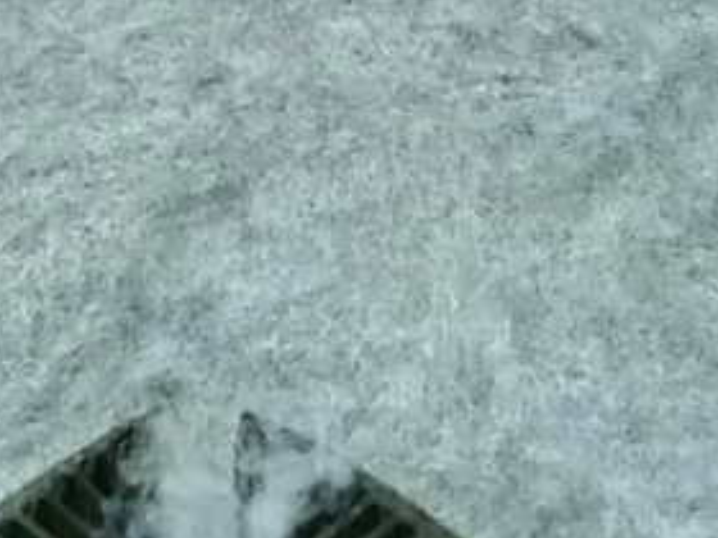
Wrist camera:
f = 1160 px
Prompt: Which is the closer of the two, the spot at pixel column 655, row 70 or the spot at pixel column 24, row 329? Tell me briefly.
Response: The spot at pixel column 24, row 329 sits closer.

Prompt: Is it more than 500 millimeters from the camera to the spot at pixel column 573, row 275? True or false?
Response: false

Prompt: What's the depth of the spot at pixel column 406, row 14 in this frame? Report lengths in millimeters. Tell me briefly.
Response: It's 228 millimeters away.

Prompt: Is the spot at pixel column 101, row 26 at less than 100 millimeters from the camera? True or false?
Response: false

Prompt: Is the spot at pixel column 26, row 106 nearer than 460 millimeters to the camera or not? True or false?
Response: true

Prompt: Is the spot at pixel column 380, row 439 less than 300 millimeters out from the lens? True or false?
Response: true

